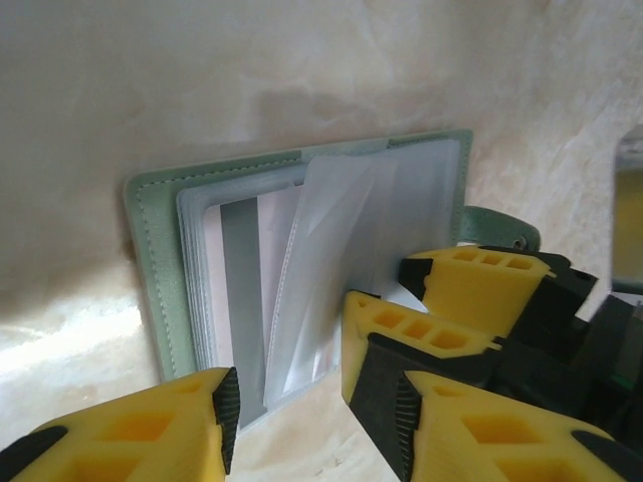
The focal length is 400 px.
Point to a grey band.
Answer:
[241, 291]

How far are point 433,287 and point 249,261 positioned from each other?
95mm

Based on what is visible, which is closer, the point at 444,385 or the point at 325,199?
the point at 444,385

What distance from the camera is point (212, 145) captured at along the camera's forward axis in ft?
0.38

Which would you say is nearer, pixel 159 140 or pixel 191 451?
pixel 191 451

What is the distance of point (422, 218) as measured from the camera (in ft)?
0.63

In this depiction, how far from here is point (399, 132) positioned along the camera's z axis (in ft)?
0.55

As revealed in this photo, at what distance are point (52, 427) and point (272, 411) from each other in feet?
0.36

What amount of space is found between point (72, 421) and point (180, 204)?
60mm

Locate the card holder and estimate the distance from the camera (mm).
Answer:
[151,251], 112 mm

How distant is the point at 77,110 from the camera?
0.09 m

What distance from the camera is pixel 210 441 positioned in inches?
2.87

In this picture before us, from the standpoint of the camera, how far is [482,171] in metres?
0.22

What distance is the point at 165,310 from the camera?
4.87 inches

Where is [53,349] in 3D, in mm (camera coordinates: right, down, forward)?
(-71, 29, 107)

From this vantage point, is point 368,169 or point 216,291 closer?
point 216,291

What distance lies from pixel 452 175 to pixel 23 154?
0.17m

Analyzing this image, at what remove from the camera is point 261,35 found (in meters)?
0.12

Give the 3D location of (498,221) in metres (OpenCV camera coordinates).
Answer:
(0.096, -0.012, 0.205)
